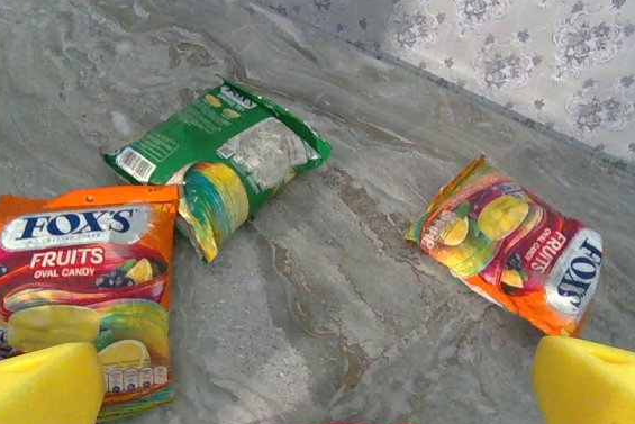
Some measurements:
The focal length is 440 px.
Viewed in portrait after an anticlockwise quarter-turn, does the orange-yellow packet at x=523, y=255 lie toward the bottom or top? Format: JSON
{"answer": "top"}

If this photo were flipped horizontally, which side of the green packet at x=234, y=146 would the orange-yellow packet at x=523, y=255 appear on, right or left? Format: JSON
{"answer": "left"}

